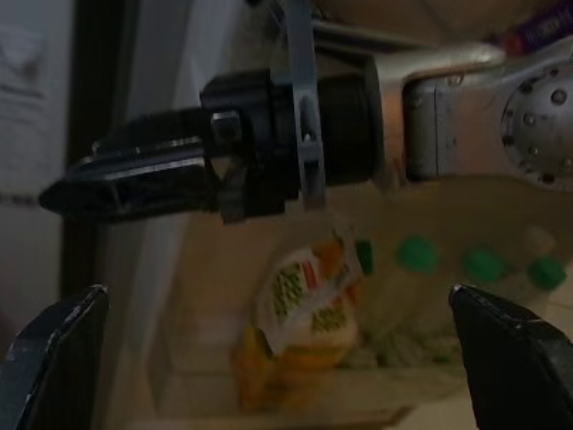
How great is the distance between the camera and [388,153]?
0.249 m

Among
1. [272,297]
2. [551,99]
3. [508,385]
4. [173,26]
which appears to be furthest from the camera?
[272,297]

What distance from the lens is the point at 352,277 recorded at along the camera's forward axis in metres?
0.462

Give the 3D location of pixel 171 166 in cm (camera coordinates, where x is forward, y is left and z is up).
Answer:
(23.2, 4.6, 2.0)

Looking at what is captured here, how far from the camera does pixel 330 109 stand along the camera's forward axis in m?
0.247

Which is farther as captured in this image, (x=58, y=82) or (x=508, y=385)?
(x=58, y=82)

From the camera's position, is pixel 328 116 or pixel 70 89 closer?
pixel 328 116

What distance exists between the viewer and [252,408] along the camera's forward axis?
0.583m

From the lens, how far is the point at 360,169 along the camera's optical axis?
0.259m

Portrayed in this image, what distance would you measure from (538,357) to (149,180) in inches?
7.12

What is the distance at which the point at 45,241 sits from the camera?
0.505 metres

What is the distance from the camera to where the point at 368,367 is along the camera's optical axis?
0.566 meters

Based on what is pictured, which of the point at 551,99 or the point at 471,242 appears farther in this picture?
the point at 471,242

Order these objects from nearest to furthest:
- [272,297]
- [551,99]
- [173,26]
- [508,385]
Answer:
[508,385]
[551,99]
[173,26]
[272,297]

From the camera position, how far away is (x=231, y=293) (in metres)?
0.516

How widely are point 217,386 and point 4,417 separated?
21.69 inches

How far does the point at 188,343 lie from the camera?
1.806 feet

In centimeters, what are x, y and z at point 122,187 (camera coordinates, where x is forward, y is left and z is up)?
(23.3, 6.7, 1.1)

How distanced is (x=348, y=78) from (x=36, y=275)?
40.3cm

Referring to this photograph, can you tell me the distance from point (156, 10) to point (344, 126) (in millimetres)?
175

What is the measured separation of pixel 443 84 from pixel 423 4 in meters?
0.204

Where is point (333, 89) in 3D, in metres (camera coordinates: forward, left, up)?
(0.251, -0.020, 0.053)

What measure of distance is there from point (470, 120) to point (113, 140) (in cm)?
14.8
